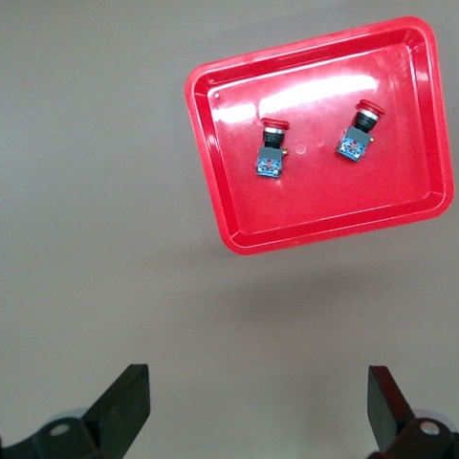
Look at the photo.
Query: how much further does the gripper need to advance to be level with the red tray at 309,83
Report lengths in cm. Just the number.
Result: 36.7
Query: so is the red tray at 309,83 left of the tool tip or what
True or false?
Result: False.
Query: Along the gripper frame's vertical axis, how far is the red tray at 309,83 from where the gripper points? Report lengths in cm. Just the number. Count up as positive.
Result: 23.7
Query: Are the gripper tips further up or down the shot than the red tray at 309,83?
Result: Down.
